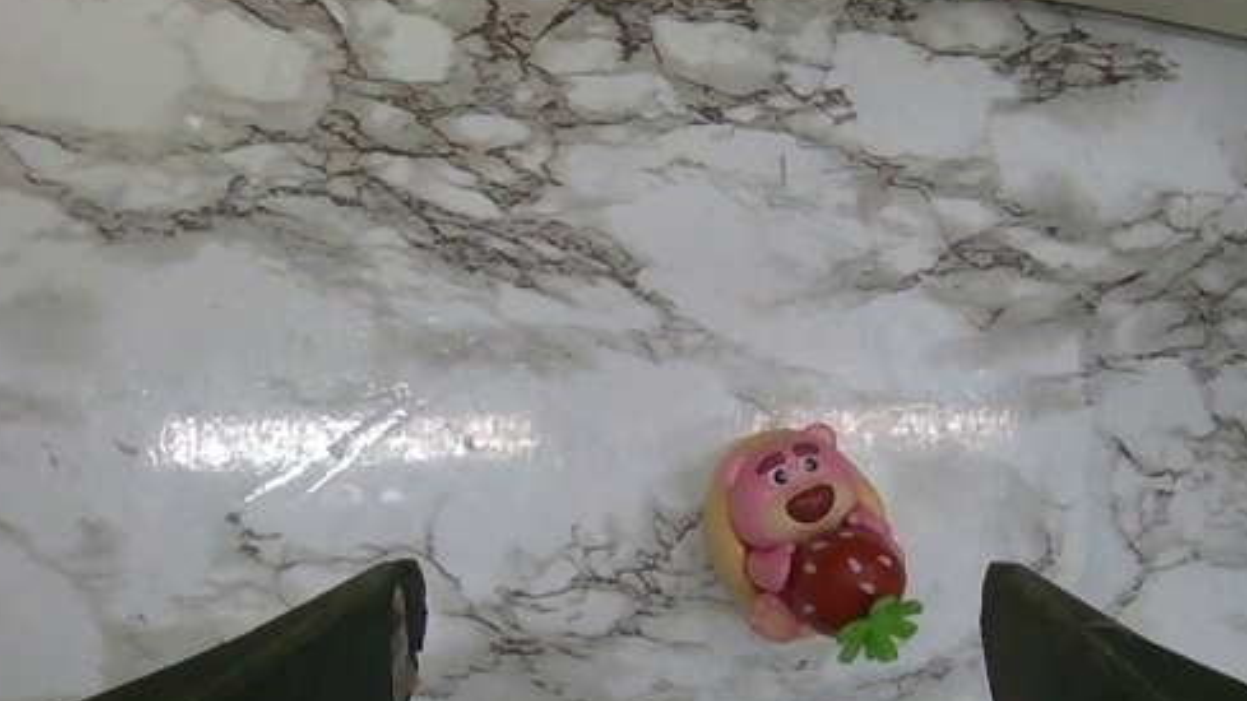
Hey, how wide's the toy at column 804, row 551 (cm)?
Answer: 5.0 cm
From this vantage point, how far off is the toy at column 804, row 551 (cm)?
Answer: 26.7 cm
